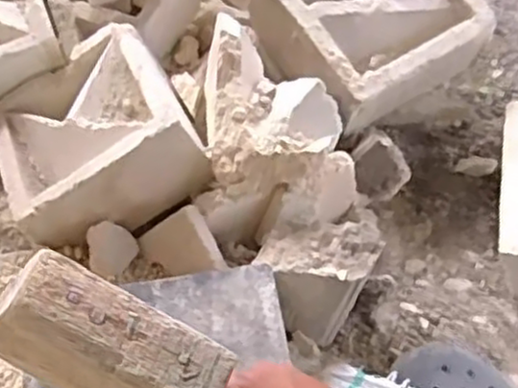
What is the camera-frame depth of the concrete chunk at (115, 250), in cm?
76.0
